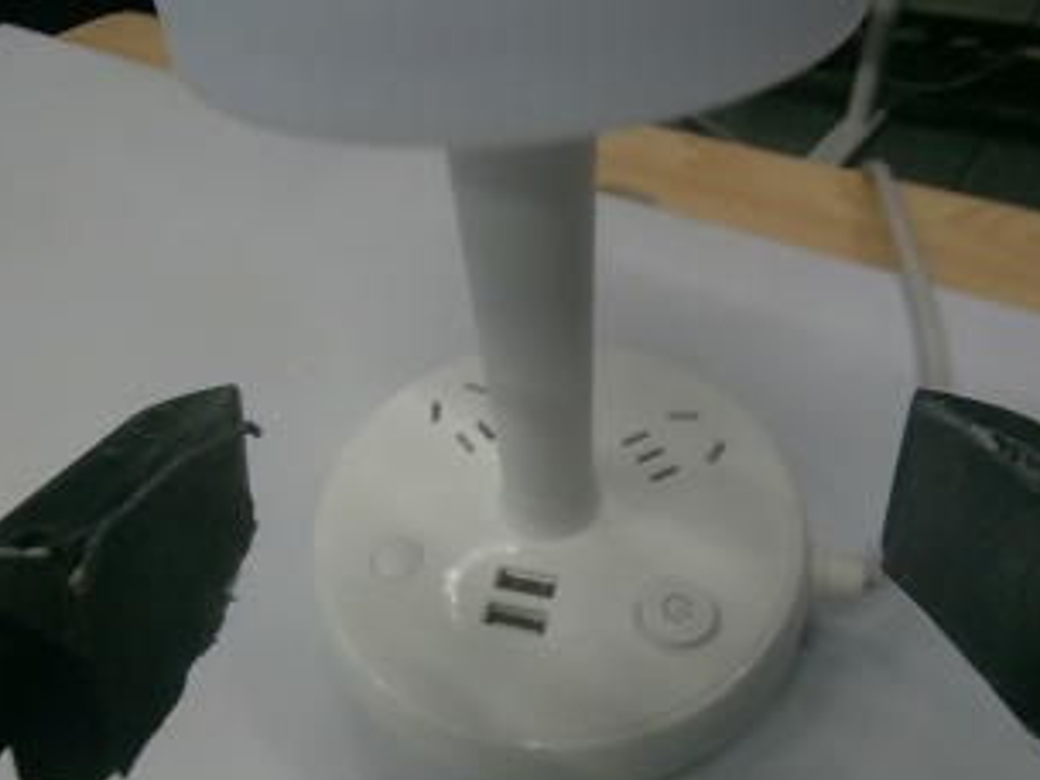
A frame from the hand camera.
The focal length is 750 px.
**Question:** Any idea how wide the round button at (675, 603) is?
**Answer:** Close to 1.6cm.

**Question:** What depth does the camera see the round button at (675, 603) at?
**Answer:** It's roughly 15.6cm from the lens.

